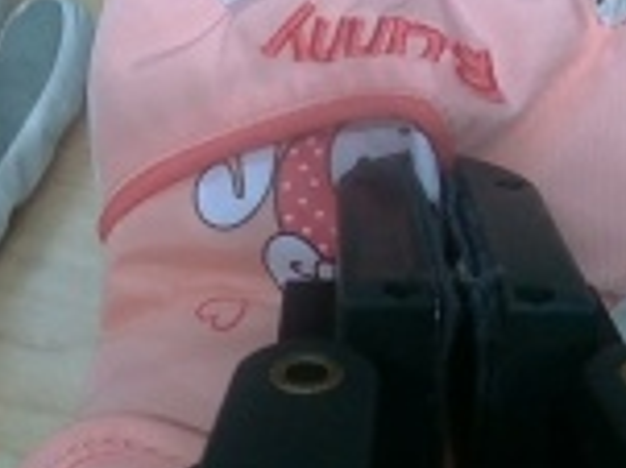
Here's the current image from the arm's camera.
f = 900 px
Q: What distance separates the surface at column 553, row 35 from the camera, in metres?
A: 0.128
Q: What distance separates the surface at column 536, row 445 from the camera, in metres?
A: 0.080
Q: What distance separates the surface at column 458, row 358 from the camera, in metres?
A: 0.087
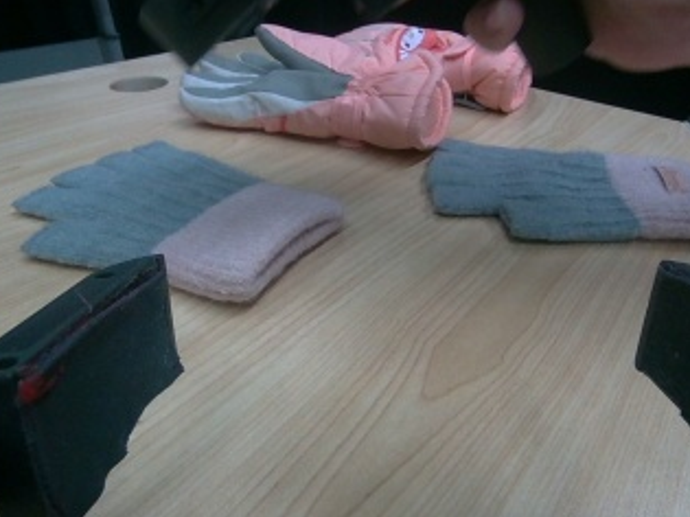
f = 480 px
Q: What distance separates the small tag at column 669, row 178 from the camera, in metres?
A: 0.264
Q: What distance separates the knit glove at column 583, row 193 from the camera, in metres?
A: 0.256
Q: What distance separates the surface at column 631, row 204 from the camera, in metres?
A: 0.244
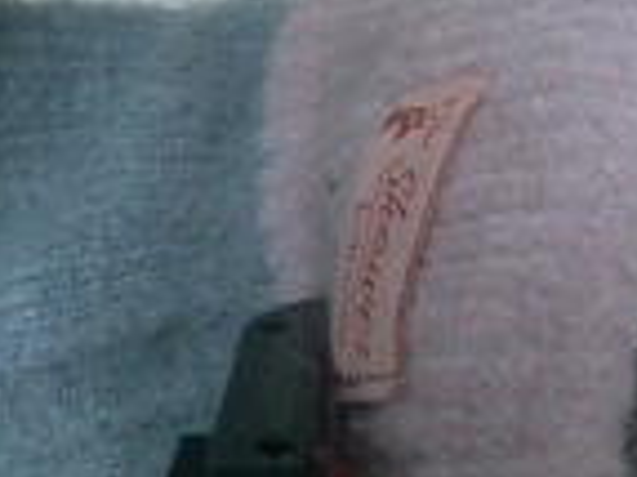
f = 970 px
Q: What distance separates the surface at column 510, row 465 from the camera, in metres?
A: 0.079
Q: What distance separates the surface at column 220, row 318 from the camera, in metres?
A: 0.114
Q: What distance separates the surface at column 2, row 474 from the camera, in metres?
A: 0.112
